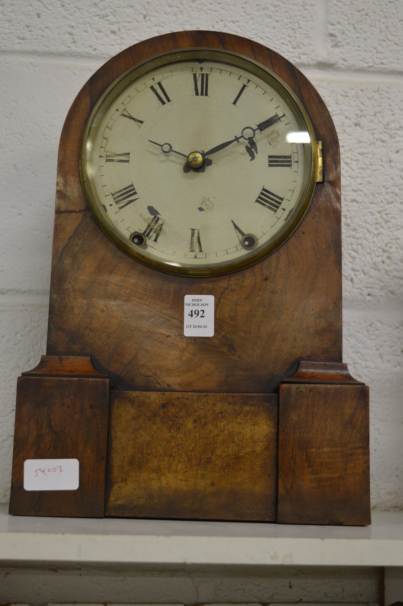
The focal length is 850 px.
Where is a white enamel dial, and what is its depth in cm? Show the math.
Location: (198, 163)
Opposite edges: (81, 170), (312, 155)
Span in the image = √((312 - 81)² + (170 - 155)²) = 231 px
Actual span ≈ 20.0 cm
Distance = focal length · actual span / span in the image = 850 · 20.0 / 231 = 73.6 cm
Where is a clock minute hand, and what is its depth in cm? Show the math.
Location: (247, 133)
Opposite edges: (204, 155), (283, 114)
Span in the image = √((283 - 204)² + (155 - 114)²) = 89 px
Actual span ≈ 7.7 cm
Distance = focal length · actual span / span in the image = 850 · 7.7 / 89 = 73.5 cm
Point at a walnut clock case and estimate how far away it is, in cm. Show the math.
Location: (199, 231)
Opposite edges: (195, 518), (199, 31)
Span in the image = √((199 - 195)² + (518 - 31)²) = 487 px
Actual span ≈ 40.8 cm
Distance = focal length · actual span / span in the image = 850 · 40.8 / 487 = 71.2 cm
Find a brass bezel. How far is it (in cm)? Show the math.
Location: (169, 60)
Opposite edges: (169, 51), (227, 273)
Span in the image = √((227 - 169)² + (273 - 51)²) = 229 px
Actual span ≈ 19.7 cm
Distance = focal length · actual span / span in the image = 850 · 19.7 / 229 = 73.1 cm
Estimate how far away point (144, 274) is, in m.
0.718
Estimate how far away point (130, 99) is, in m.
0.741
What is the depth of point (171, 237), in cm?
72.6
